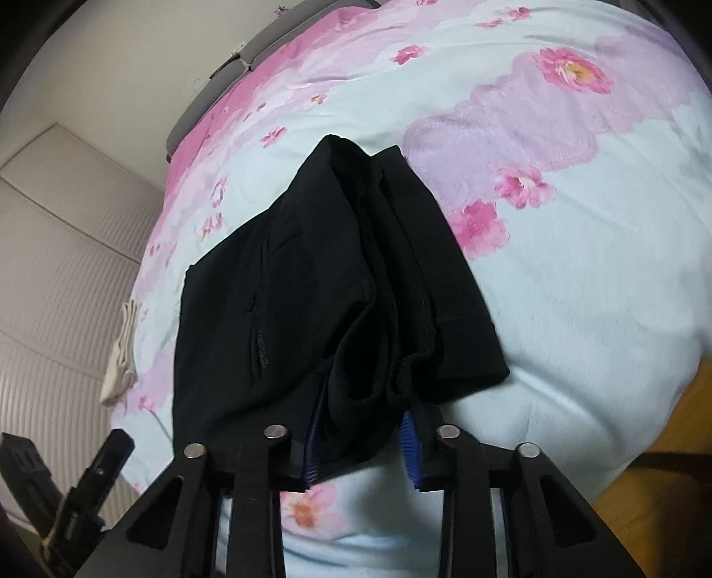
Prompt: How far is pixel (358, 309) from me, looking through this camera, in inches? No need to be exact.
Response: ~5 in

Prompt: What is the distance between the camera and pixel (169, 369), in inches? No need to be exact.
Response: ~15 in

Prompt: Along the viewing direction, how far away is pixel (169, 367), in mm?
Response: ~374 mm

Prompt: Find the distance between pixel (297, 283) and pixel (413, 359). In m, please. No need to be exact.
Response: ~0.09 m

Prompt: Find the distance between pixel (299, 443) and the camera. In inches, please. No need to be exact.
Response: ~3 in

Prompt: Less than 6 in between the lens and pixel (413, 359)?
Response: Yes

